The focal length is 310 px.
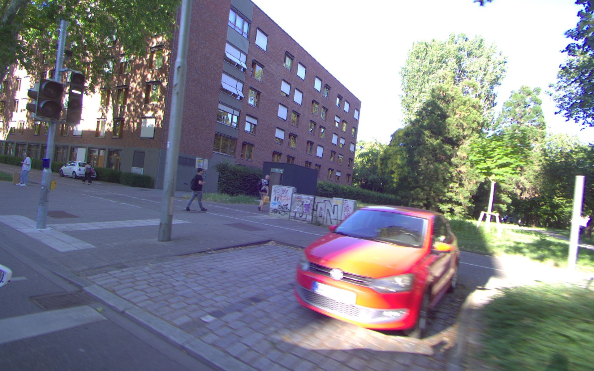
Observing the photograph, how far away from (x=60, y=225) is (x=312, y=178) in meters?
18.1

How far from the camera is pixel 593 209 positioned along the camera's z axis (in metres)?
29.7

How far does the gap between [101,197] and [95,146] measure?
21503 millimetres

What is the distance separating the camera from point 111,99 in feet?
100

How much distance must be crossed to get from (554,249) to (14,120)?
6197 cm

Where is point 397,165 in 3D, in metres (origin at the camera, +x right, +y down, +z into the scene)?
(11.01, -3.06, 34.06)

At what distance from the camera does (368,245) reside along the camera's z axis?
3897 mm

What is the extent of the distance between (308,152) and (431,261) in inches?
1727

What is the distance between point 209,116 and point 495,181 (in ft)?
81.6

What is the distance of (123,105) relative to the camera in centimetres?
2956

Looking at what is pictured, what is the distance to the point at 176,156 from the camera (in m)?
6.89

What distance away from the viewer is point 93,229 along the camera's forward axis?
7427mm

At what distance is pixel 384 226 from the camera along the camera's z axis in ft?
14.9

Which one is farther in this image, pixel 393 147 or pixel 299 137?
pixel 299 137

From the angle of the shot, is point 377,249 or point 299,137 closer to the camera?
point 377,249

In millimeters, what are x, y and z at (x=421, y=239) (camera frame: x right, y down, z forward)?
(1915, 676, 4740)

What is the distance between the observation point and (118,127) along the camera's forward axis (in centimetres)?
2951

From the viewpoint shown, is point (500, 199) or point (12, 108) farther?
point (12, 108)

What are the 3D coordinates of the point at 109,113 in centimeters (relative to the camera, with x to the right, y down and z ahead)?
(-1885, -774, 3055)

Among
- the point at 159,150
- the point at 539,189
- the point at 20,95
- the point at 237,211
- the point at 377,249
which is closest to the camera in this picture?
the point at 377,249

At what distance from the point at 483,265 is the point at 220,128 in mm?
27761

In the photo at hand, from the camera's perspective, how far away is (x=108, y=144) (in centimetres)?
3037

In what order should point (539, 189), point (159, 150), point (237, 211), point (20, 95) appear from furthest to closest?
point (20, 95) → point (539, 189) → point (159, 150) → point (237, 211)
